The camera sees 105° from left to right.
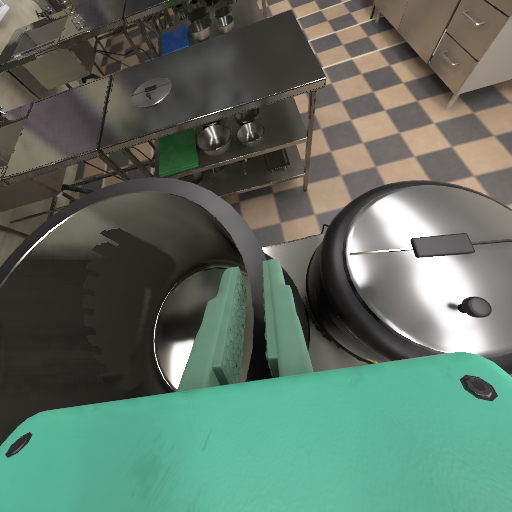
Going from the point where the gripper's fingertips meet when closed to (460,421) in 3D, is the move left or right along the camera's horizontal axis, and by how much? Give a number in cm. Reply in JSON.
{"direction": "right", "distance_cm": 3.3}

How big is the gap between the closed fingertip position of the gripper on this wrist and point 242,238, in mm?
23

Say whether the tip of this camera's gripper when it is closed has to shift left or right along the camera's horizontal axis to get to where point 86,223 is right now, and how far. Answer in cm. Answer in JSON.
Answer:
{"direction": "left", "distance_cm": 16.8}

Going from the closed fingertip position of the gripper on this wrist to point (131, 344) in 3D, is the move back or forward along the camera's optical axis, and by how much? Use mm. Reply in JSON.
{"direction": "forward", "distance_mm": 153}

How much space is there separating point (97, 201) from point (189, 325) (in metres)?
0.237

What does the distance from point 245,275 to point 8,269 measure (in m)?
0.271

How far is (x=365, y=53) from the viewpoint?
2180 mm

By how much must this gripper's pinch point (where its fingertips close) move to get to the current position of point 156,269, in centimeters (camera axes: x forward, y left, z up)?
(16.5, 15.7, -1.4)

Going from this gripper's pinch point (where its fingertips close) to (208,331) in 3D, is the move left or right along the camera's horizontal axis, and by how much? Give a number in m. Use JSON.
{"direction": "left", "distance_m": 0.018}

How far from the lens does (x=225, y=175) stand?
64.94 inches

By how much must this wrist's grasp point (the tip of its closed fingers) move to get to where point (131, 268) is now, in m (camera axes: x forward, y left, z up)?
(0.128, 0.173, -0.010)

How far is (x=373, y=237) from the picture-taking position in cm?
29.9

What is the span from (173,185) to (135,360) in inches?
10.80

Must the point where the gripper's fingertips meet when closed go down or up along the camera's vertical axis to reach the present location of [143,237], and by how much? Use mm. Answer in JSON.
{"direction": "up", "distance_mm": 31}

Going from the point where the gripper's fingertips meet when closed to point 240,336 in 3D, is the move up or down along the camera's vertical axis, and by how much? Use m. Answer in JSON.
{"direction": "down", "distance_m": 0.032}

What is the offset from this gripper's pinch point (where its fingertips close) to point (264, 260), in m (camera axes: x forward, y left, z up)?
(-0.014, -0.007, 0.005)

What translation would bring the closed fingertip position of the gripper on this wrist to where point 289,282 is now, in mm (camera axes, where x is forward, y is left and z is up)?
(176, -56, -36)

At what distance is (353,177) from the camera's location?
1.668 metres

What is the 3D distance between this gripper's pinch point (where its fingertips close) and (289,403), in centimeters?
11.0

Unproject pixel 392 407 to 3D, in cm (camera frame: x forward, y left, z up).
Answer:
(3.4, -2.4, -2.7)
